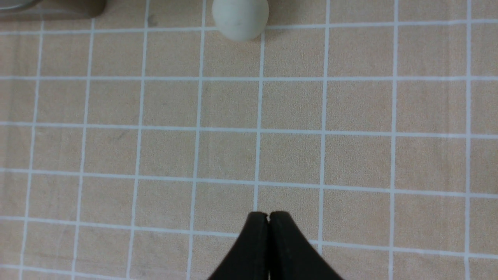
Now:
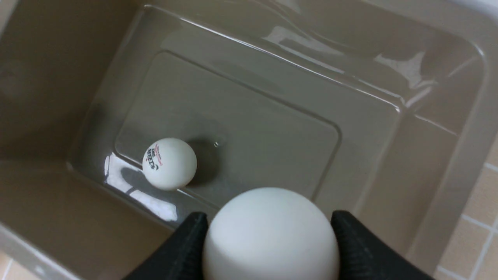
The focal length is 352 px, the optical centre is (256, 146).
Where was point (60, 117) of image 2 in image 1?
out of view
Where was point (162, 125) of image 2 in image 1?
out of view
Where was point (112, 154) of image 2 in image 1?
out of view
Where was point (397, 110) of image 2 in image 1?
out of view
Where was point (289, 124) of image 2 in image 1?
out of view
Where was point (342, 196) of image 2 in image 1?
out of view
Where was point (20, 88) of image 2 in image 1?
out of view
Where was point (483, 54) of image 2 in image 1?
out of view
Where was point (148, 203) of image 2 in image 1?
out of view
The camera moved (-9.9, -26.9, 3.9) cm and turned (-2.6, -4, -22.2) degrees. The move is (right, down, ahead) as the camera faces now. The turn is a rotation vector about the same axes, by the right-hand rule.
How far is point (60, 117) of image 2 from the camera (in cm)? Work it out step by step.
Same point in image 1: out of view, so can't triangulate
Depth ~ 29.8 cm
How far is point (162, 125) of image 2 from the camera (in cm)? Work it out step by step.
Same point in image 1: out of view, so can't triangulate
Depth ~ 29.4 cm
